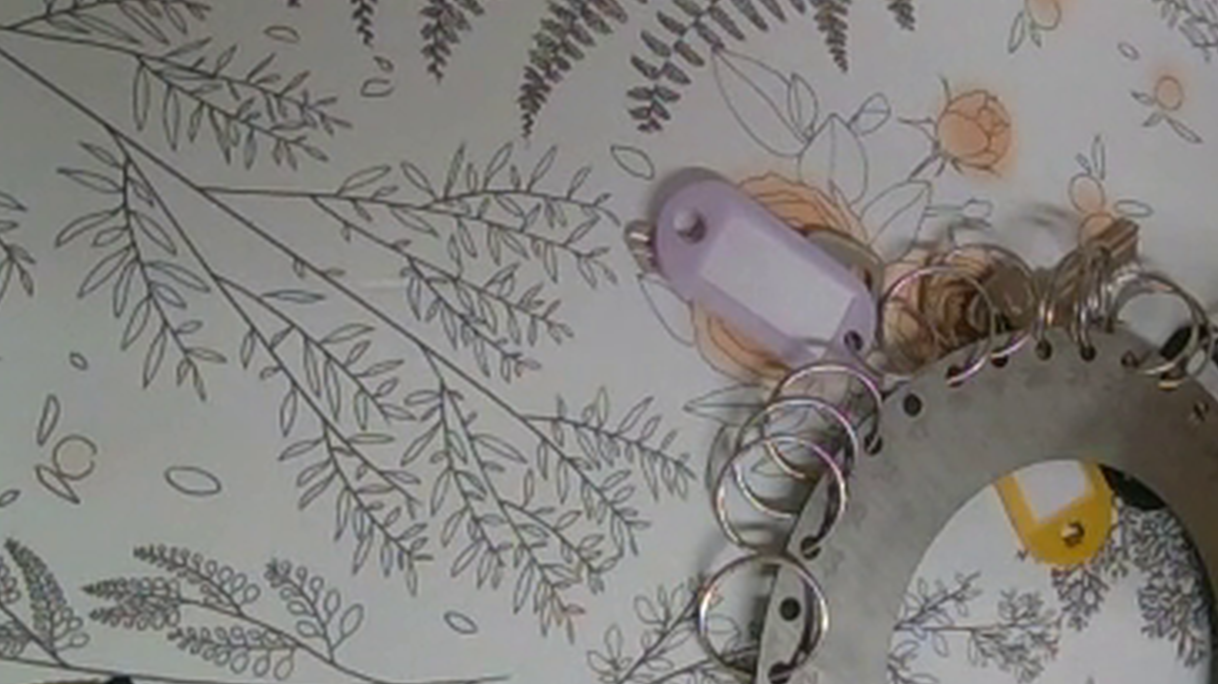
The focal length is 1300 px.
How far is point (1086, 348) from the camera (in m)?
0.276
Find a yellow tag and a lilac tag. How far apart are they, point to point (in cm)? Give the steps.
Yellow tag: at (1059, 518), depth ≈ 26.7 cm
Lilac tag: at (759, 268), depth ≈ 24.1 cm
Offset across the image ≈ 8.0 cm
Depth offset = 26.7 - 24.1 = 2.6 cm
Distance = √(offset across the image² + depth offset²) = √(8.0² + 2.6²) = 8.4 cm
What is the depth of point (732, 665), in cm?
23.1
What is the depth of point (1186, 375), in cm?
28.8
